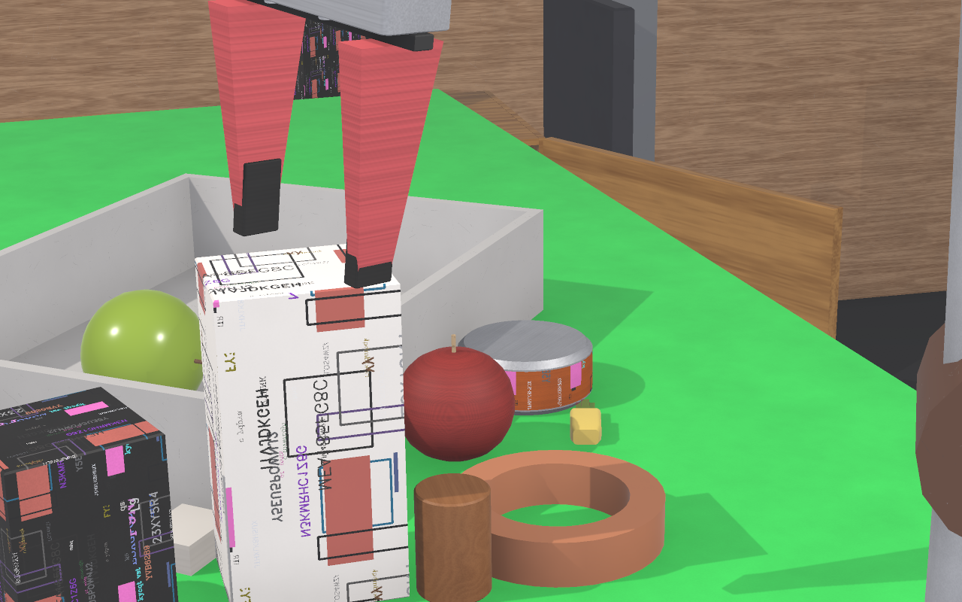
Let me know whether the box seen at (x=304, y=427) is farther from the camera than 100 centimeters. No.
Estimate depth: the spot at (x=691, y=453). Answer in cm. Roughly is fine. About 97 centimeters.
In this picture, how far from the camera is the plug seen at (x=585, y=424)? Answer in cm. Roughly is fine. About 98 centimeters.
